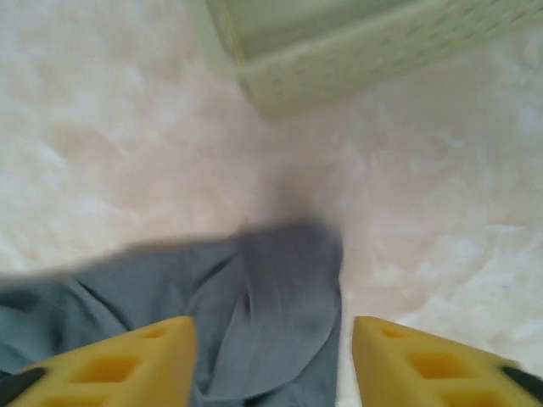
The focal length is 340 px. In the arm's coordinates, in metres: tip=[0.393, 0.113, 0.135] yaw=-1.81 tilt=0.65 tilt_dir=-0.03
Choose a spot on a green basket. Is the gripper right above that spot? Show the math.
Green basket: pixel (297, 55)
Going straight down, the gripper lands at: (302, 298)
Gap right in the picture ≈ 0.006 m
Gap up in the picture ≈ 0.112 m
Picture right, in the arm's axes = (cos(yaw), sin(yaw)) = (cos(-1.81), sin(-1.81)) = (-0.237, -0.972)
Picture up, in the arm's axes = (-sin(yaw), cos(yaw)) = (0.972, -0.237)
Move = gap right × picture right + gap up × picture up = 0.006 × (-0.237, -0.972) + 0.112 × (0.972, -0.237) = (0.107, -0.032) m
Target = tip + move = (0.393, 0.113) + (0.107, -0.032) = (0.500, 0.081) m
Length of the move = √(0.107² + (-0.032)²) = 0.112 m
Lined up (within 0.02 m)? 0.112 ≥ 0.02, so no
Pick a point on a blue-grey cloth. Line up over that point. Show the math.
Blue-grey cloth: pixel (259, 290)
Going straight down, the gripper lands at: (302, 298)
Gap right in the picture ≈ -0.027 m
Gap up in the picture ≈ 0.005 m
Picture right, in the arm's axes = (cos(yaw), sin(yaw)) = (cos(-1.81), sin(-1.81)) = (-0.237, -0.972)
Picture up, in the arm's axes = (-sin(yaw), cos(yaw)) = (0.972, -0.237)
Move = gap right × picture right + gap up × picture up = -0.027 × (-0.237, -0.972) + 0.005 × (0.972, -0.237) = (0.011, 0.025) m
Target = tip + move = (0.393, 0.113) + (0.011, 0.025) = (0.404, 0.138) m
Length of the move = √(0.011² + 0.025²) = 0.027 m
Lined up already (within 0.02 m)? 0.027 ≥ 0.02, so no
